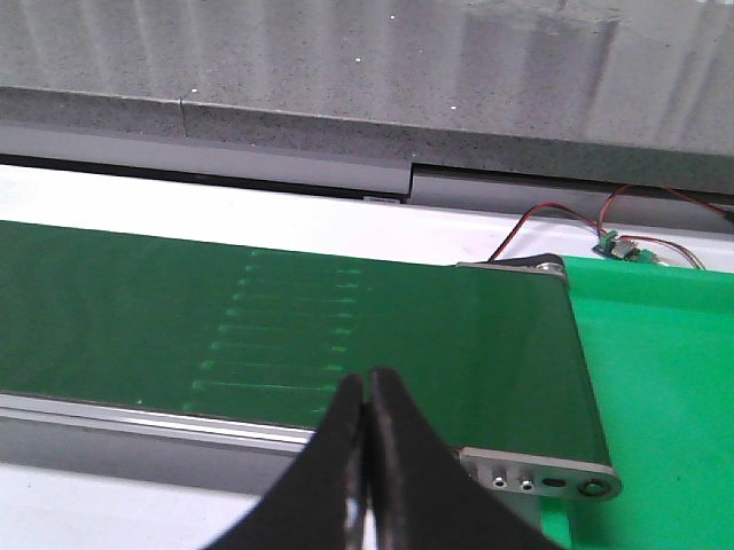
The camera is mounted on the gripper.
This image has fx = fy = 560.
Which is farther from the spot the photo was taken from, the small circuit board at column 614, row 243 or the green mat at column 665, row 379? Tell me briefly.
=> The small circuit board.
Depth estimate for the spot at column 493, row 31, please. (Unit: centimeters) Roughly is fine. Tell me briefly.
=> Estimated at 76 cm.
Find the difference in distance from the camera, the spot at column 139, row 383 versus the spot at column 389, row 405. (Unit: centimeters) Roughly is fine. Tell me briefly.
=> Roughly 22 cm.
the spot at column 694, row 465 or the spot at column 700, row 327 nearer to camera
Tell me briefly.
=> The spot at column 694, row 465, it seems.
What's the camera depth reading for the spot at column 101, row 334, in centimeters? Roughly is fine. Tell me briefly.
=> That's 34 cm.
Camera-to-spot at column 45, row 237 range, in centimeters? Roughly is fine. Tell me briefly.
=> 41 cm, roughly.
